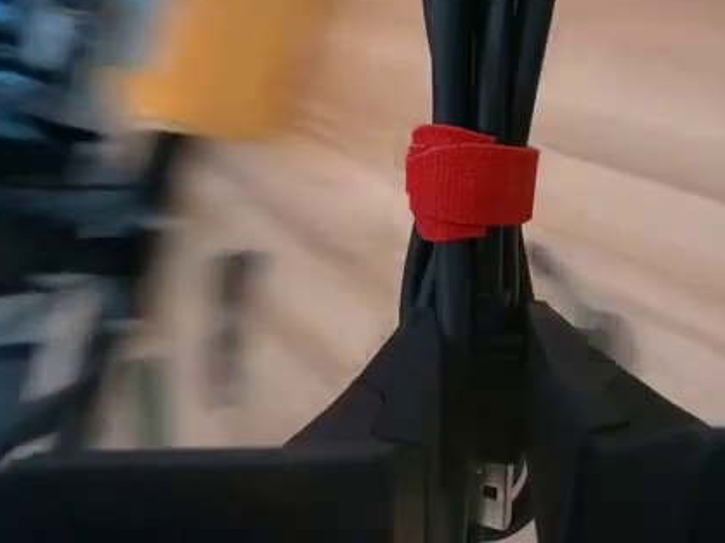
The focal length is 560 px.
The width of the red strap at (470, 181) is 21 millimeters.
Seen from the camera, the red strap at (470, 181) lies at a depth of 89 millimeters.
